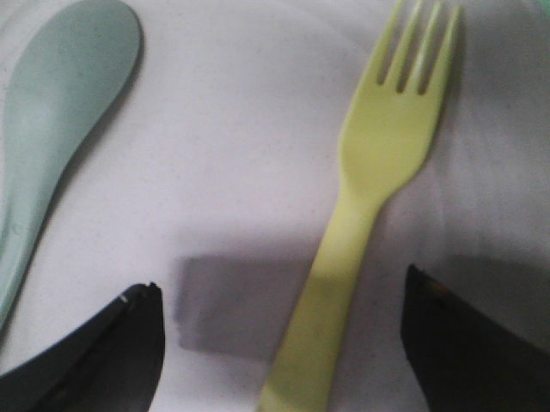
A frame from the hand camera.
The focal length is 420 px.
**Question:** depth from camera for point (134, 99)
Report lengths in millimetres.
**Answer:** 143

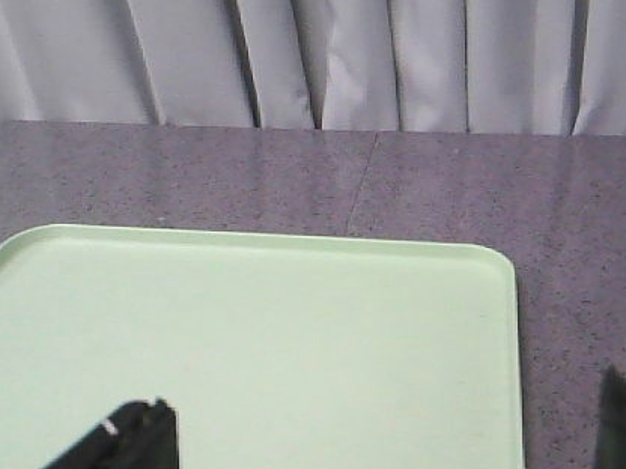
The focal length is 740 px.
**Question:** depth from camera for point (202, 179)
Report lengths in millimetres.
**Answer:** 688

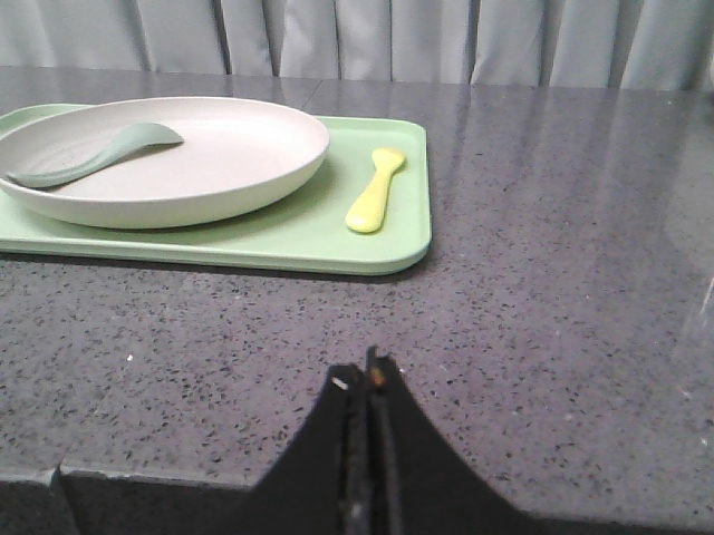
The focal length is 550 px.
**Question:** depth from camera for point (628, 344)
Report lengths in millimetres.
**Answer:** 247

